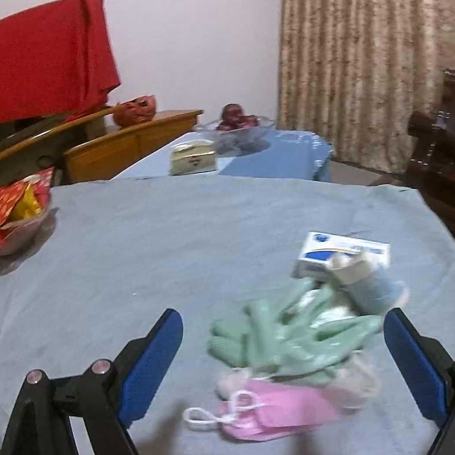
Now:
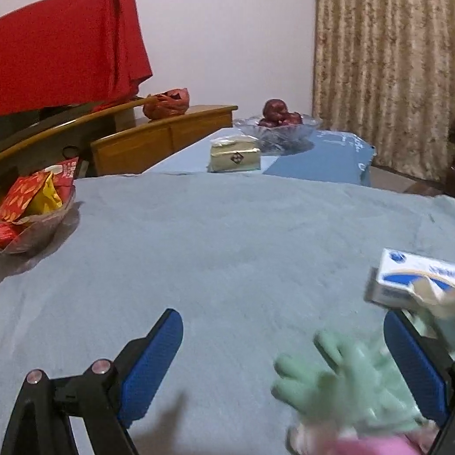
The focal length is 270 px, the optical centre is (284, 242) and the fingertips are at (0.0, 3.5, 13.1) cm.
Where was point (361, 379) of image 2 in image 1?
[266, 332]
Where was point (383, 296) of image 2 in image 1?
[307, 271]
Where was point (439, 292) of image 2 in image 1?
[345, 262]
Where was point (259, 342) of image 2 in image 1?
[200, 313]
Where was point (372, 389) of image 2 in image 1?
[276, 341]
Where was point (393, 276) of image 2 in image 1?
[313, 253]
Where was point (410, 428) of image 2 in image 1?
[324, 380]
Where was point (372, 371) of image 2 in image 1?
[278, 326]
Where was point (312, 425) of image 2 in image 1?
[232, 373]
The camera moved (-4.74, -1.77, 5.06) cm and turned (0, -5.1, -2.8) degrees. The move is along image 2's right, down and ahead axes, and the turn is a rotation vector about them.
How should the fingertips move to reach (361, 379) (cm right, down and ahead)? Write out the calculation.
In image 1: (266, 332)
Lens distortion: too large to triangulate
Depth ≈ 14.8 cm
Right of the camera ≈ 4.8 cm
Down from the camera ≈ 8.6 cm
From the fingertips = (right, down, depth) - fingertips = (4.8, 8.6, 14.8) - (0.0, 3.5, 13.1) = (4.8, 5.1, 1.7) cm
Between the fingers? no
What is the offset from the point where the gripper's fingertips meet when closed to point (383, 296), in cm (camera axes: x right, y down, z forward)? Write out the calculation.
In image 1: (307, 271)
Lens distortion: too large to triangulate
Depth ≈ 25.8 cm
Right of the camera ≈ 10.1 cm
Down from the camera ≈ 5.6 cm
From the fingertips = (right, down, depth) - fingertips = (10.1, 5.6, 25.8) - (0.0, 3.5, 13.1) = (10.1, 2.1, 12.7) cm
Between the fingers? no
